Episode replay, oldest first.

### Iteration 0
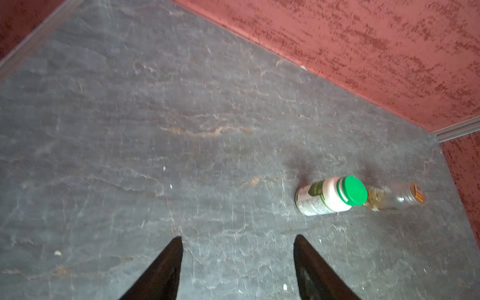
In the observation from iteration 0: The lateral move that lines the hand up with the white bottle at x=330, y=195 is 144mm right.

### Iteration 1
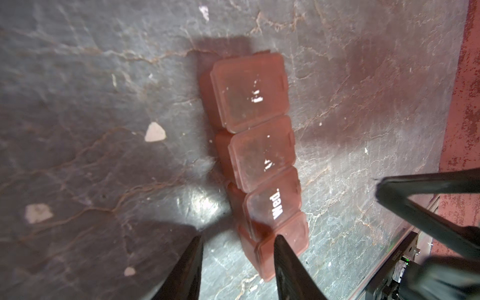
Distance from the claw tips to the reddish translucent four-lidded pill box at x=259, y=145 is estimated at 55mm.
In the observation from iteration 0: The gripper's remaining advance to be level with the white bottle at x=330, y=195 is 138mm.
